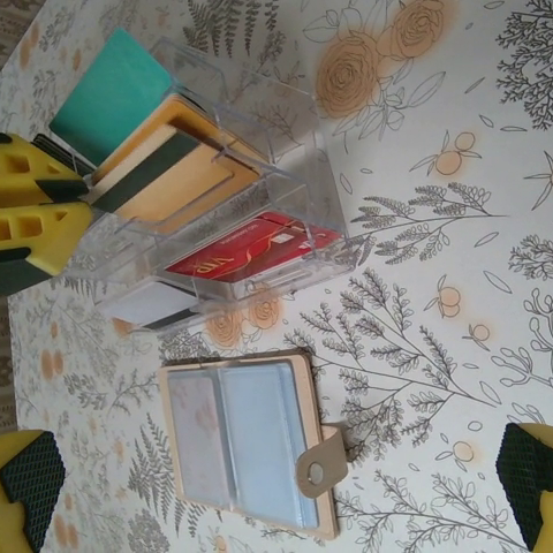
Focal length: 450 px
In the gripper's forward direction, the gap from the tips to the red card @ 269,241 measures 15.3 centimetres.
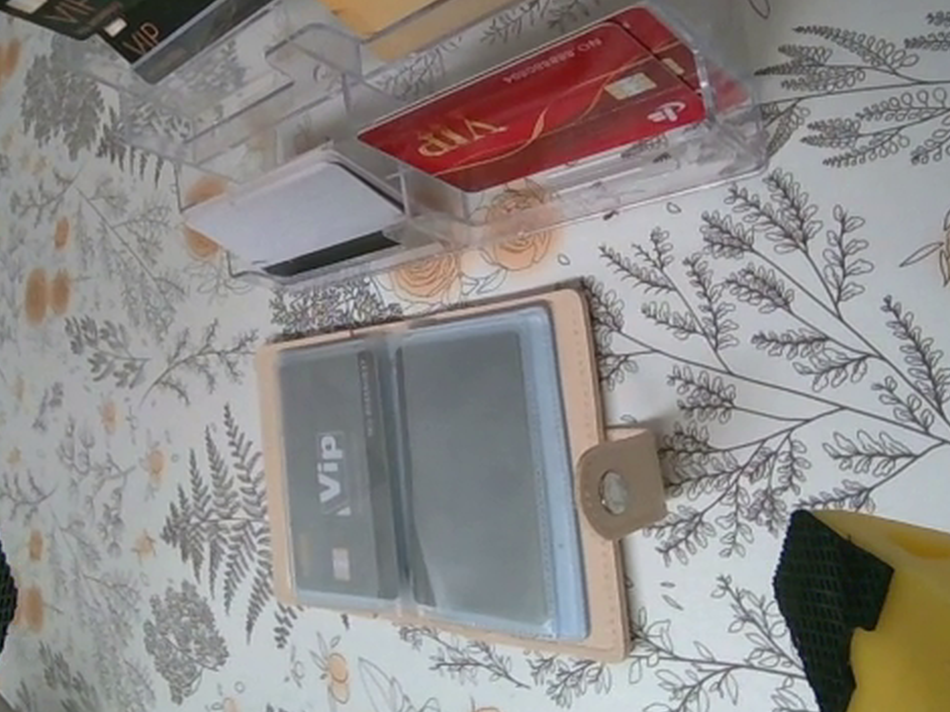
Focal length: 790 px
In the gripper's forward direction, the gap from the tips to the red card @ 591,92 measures 13.0 centimetres.
